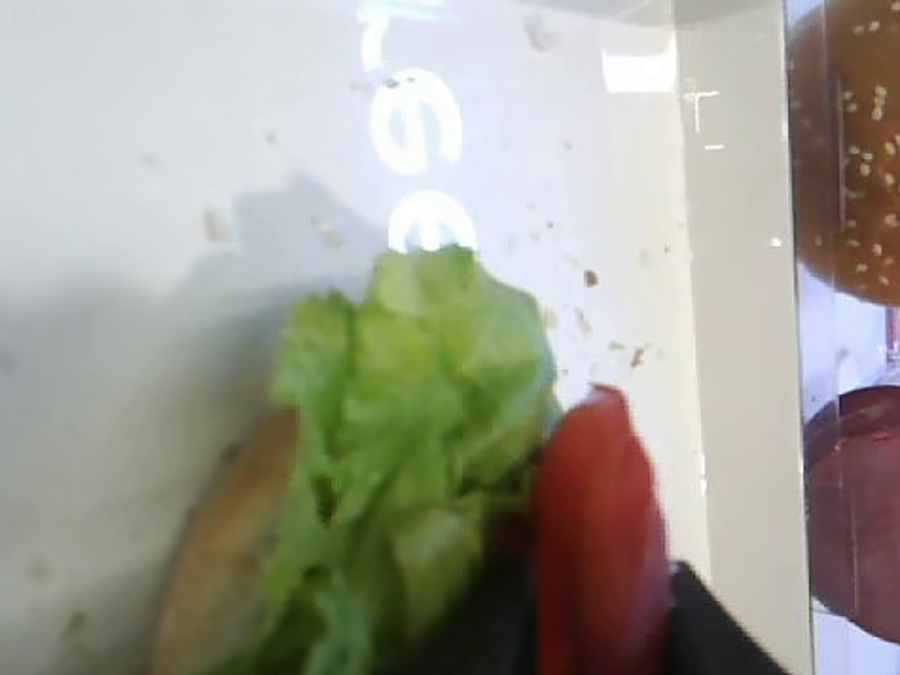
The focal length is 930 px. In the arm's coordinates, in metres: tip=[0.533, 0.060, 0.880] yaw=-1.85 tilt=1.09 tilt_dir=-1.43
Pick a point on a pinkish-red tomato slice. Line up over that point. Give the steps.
Pinkish-red tomato slice: pixel (594, 628)
Where the gripper would land: (368, 597)
Offset right in the picture ≈ -0.020 m (measured parallel to the ground, though from here the point appears right of the landing spot)
Offset up in the picture ≈ 0.005 m (measured parallel to the ground, though from here the point appears below the landing spot)
Picture right, in the arm's axes = (cos(yaw), sin(yaw)) = (cos(-1.85), sin(-1.85)) = (-0.276, -0.961)
Picture up, in the arm's axes = (-sin(yaw), cos(yaw)) = (0.961, -0.276)
Move = offset right * picture right + offset up * picture up = -0.020 * (-0.276, -0.961) + 0.005 * (0.961, -0.276) = (0.010, 0.018) m
New position = tip + move = (0.533, 0.060) + (0.010, 0.018) = (0.543, 0.078) m
Distance to move = sqrt(0.010^2 + 0.018^2) = 0.021 m
Lined up already (within 0.02 m)? 0.021 >= 0.02, so no
